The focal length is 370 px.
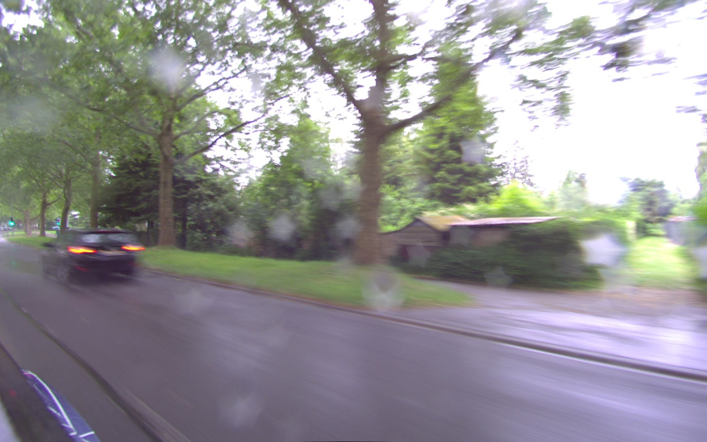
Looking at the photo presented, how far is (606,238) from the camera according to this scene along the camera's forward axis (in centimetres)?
1331

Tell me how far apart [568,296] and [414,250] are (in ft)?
21.4

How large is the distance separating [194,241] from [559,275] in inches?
1028

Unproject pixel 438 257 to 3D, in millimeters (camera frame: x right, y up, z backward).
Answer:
(3709, -1505, -15158)

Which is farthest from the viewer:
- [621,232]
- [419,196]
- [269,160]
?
[419,196]

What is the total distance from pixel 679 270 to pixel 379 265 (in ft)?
45.0

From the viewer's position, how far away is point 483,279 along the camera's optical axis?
1335 cm

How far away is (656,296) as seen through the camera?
10566 millimetres

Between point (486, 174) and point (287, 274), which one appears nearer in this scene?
point (287, 274)

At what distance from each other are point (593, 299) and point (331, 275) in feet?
23.8

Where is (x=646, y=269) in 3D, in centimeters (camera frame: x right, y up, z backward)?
(1283, -206, -1579)

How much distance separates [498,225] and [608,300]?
4.64 meters

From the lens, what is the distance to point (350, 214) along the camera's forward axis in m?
19.2

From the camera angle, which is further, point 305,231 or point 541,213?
point 305,231

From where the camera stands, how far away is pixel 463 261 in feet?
45.7

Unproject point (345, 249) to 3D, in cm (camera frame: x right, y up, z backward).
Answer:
(-14, -146, -1823)

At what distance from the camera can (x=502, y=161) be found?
106 ft

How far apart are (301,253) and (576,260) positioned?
12.6 meters

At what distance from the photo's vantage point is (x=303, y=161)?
1056 inches

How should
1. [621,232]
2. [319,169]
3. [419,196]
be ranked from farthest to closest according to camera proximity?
1. [419,196]
2. [319,169]
3. [621,232]

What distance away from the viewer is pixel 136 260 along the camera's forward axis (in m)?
9.10

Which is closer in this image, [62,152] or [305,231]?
[305,231]

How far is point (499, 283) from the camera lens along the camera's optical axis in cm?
1264
